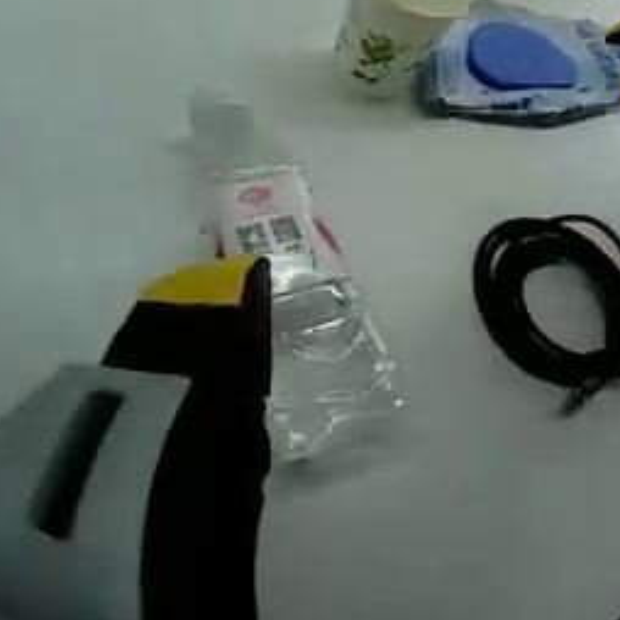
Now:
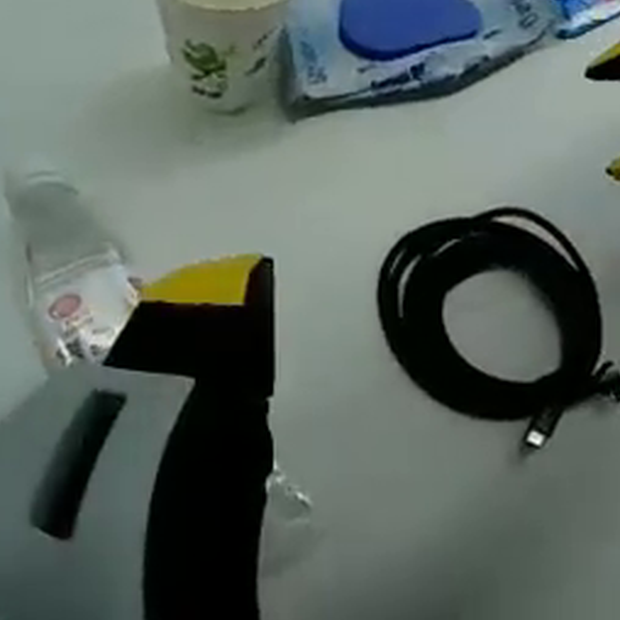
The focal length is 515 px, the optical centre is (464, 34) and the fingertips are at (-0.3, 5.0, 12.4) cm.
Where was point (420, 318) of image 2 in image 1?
[504, 290]
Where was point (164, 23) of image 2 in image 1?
[351, 13]
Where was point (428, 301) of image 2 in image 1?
[512, 277]
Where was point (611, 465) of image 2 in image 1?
out of view
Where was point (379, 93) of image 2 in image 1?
[495, 113]
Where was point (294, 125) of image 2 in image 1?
[428, 121]
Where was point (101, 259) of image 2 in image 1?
[288, 170]
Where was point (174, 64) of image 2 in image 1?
[344, 48]
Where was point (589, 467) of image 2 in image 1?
[619, 436]
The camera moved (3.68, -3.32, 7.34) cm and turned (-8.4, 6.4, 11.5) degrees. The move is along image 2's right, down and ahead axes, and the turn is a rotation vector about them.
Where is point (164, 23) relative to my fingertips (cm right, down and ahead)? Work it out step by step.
In image 1: (351, 13)
Lens distortion: too large to triangulate
Depth ~ 21.2 cm
Right of the camera ~ -14.1 cm
Down from the camera ~ -0.5 cm
From the fingertips = (right, down, depth) - fingertips = (-14.1, -0.5, 21.2) - (-0.3, 5.0, 12.4) = (-13.8, -5.5, 8.8) cm
Would the fingertips close on that exact spot? no
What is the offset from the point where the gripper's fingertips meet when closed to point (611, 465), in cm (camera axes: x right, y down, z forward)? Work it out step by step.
In image 1: out of view, so can't triangulate
Depth ~ 17.6 cm
Right of the camera ~ 7.1 cm
Down from the camera ~ 20.9 cm
From the fingertips = (right, down, depth) - fingertips = (7.1, 20.9, 17.6) - (-0.3, 5.0, 12.4) = (7.4, 15.9, 5.2) cm
Would the fingertips close on that exact spot? no
